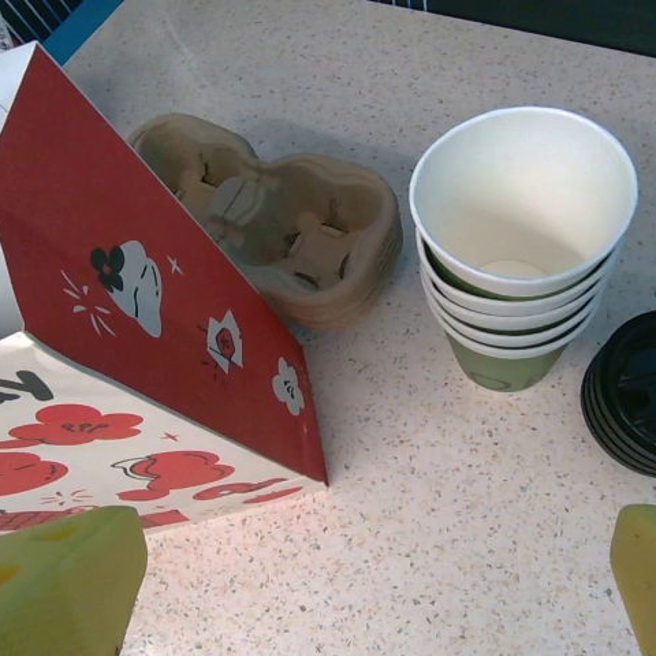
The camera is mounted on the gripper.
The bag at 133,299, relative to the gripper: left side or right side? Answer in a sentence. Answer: Horizontally, the bag at 133,299 is offset from the gripper to the left.
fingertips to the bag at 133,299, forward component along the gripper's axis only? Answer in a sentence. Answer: Measured along the approach axis, the fingertips are short of the bag at 133,299 by 4.2 in.
